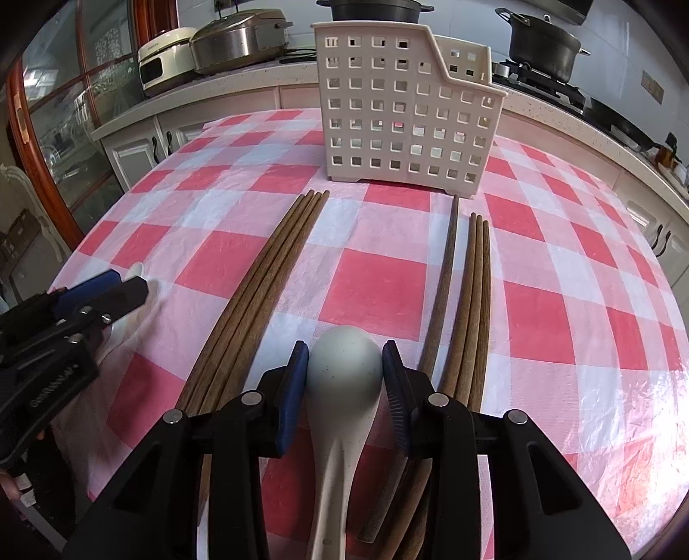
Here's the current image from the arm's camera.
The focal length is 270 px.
**Looking at this photo, is the spot at (285,277) or the spot at (349,378) farther from where the picture was taken? Tell me briefly.**
The spot at (285,277), I'd say.

**If I drew a straight line from the spot at (144,160) to the spot at (261,158), how long would it be (meters)? Round it. Tell me briefly.**
I get 0.65 m.

**Estimate how far the spot at (273,343) lies from the spot at (349,378) in the physical scene. Report lengths in meters. Round it. Tell me briefly.**
They're about 0.05 m apart.

**distance from camera to the spot at (361,217) (meters)? Round it. Tell me briefly.**
Looks like 0.20 m.

**Give me the direct distance from the spot at (285,277) to the spot at (361,217). Report lengths in meters. Round it. Tell me briefly.**
About 0.08 m.

**Looking at this photo, what's the depth of the spot at (273,343) (meters)? Round it. Tell me briefly.**
That's 0.14 m.

